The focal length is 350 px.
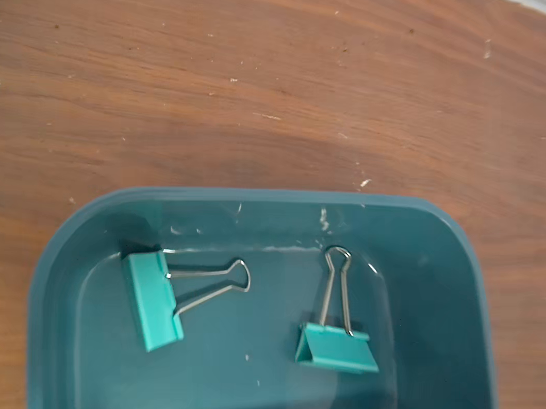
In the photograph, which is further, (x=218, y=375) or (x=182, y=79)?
(x=182, y=79)

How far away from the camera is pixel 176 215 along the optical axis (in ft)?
0.571

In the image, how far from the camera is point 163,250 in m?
0.206

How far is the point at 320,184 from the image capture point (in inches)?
11.21

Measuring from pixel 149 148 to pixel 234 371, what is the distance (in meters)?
0.147

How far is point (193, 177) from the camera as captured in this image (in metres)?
0.233

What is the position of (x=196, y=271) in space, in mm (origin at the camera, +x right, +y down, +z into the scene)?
(-50, 41, 215)

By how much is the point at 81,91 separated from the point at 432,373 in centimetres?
29.2

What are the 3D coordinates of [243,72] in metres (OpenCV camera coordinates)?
(-0.025, -0.090, 0.272)

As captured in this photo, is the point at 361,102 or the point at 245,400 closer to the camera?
the point at 245,400

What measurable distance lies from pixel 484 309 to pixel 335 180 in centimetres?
12.1

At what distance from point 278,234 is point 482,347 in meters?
0.135

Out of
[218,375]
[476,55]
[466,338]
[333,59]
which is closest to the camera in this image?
[218,375]

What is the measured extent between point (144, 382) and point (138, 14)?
228 mm

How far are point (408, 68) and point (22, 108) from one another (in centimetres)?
31.9

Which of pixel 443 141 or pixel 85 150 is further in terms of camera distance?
pixel 443 141

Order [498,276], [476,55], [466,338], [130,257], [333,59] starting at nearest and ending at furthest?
[130,257] < [466,338] < [333,59] < [498,276] < [476,55]

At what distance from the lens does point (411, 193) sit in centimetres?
32.9

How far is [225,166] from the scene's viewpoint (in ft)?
0.810

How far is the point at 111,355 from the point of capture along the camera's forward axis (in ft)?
0.584

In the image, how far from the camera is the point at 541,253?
0.398 metres

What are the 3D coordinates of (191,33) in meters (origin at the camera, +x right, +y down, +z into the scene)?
(-0.061, -0.114, 0.257)

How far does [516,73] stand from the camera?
1.437 feet
